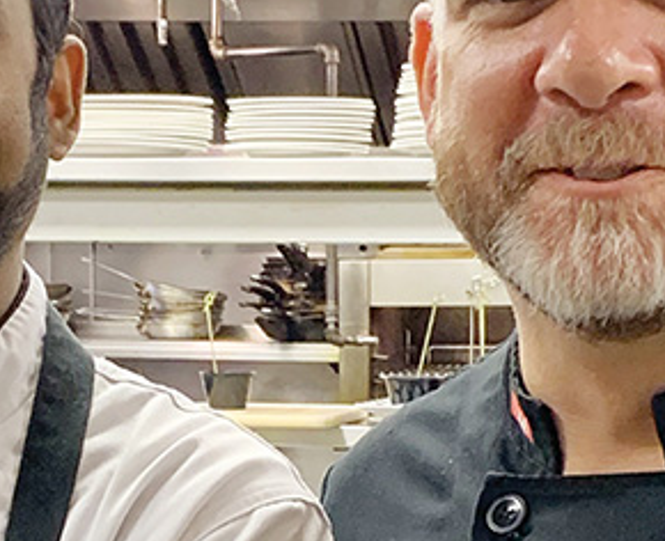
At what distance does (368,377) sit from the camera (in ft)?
13.4

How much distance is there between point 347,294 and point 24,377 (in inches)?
106

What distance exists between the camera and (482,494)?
1.40 meters

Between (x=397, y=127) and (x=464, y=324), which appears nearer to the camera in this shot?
(x=397, y=127)

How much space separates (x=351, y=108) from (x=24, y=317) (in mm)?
2050

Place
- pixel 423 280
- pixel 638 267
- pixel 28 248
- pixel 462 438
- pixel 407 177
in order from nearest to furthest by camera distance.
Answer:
pixel 638 267, pixel 462 438, pixel 407 177, pixel 423 280, pixel 28 248

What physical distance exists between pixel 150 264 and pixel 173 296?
0.58 meters

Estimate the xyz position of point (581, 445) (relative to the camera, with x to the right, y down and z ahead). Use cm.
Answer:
(21, 15, 142)

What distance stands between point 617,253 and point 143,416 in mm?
466

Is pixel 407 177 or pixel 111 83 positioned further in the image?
pixel 111 83

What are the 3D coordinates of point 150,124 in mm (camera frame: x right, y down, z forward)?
(-388, -310, 3501)

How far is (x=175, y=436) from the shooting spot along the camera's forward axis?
4.73 feet

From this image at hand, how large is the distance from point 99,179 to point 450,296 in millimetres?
980

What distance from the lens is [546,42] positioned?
126cm

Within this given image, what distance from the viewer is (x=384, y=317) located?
410 cm

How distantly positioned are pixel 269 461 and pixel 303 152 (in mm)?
2071

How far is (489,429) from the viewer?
1.51m

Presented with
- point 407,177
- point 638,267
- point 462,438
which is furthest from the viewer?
point 407,177

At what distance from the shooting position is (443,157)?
4.46 ft

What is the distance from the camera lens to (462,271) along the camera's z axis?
158 inches

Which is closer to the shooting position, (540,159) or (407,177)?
(540,159)

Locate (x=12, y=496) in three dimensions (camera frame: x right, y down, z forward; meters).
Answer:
(-0.27, 0.19, 1.42)

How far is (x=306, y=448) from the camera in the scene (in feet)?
12.2
